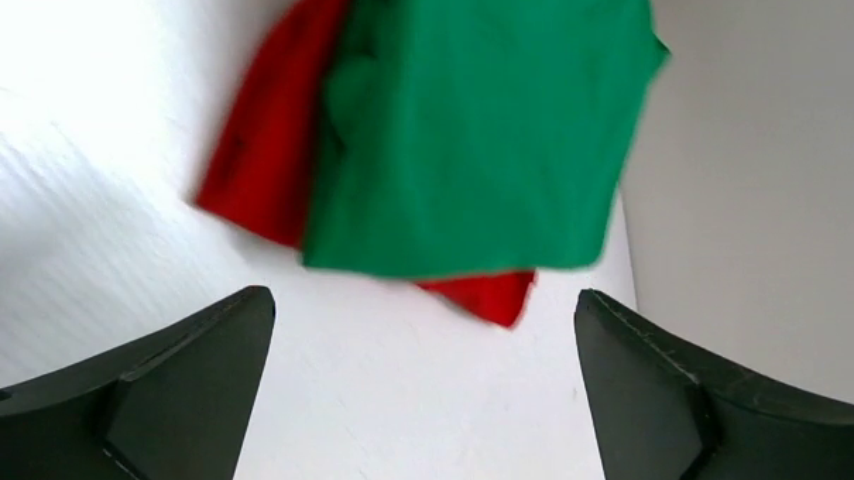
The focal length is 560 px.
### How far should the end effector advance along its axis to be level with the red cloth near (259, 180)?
Close to 6.9 cm.

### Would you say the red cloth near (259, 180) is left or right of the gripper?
Left, as far as I can tell.

